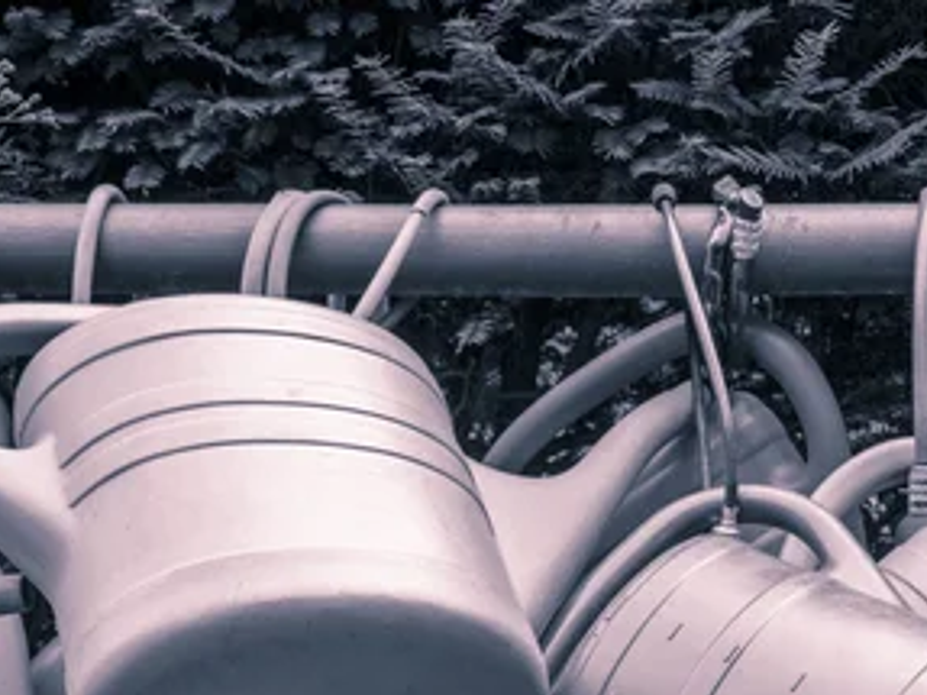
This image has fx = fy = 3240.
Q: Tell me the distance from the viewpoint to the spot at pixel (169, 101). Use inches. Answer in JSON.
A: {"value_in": 96}
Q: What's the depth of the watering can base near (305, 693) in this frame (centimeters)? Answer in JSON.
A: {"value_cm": 175}
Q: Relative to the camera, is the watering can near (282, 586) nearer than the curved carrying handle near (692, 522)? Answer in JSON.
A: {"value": true}
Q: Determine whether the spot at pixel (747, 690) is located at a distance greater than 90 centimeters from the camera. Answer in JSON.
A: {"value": true}
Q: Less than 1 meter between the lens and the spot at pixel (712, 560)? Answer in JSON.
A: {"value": false}
